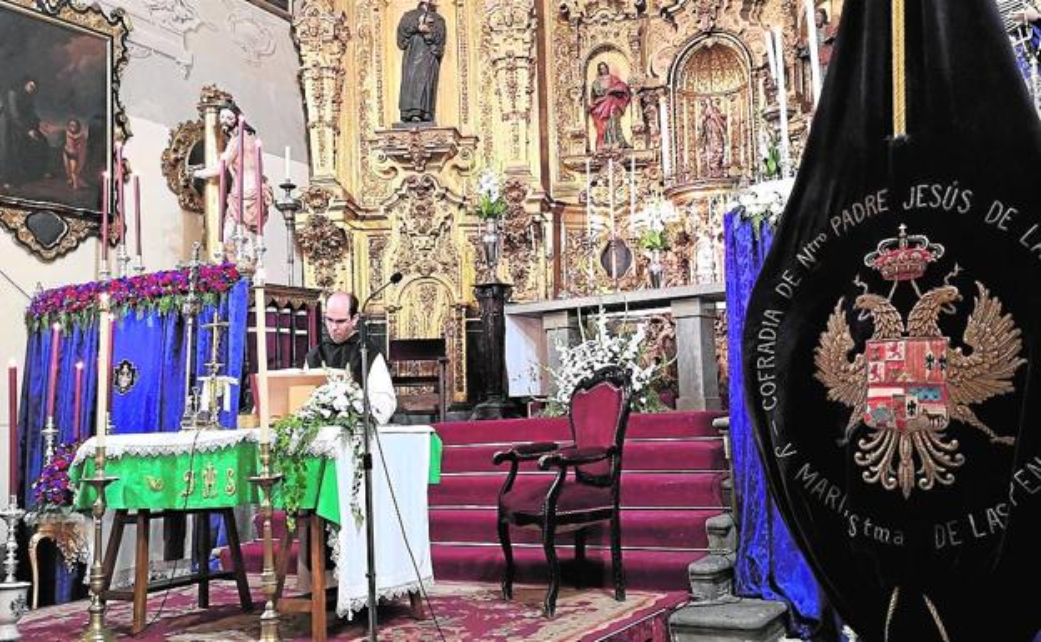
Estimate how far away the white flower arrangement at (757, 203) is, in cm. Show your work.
Edges: (729, 206), (786, 205)
True span: about 25.1 cm
Span in the image = sqrt((786 - 729)^2 + (206 - 205)^2) = 57 px
Focal length: about 1010 px
Distance = focal length * true span / span in the image = 1010 * 25.1 / 57 = 444.8 cm
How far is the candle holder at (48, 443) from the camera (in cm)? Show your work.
Edges: (48, 415), (48, 465)
True span: about 32.0 cm
Span in the image = 465 - 415 = 50 px
Distance = focal length * true span / span in the image = 1010 * 32.0 / 50 = 646.4 cm
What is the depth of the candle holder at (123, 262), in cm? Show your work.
Edges: (120, 243), (125, 277)
True span: about 29.0 cm
Span in the image = sqrt((125 - 120)^2 + (277 - 243)^2) = 34 px
Distance = focal length * true span / span in the image = 1010 * 29.0 / 34 = 861.5 cm
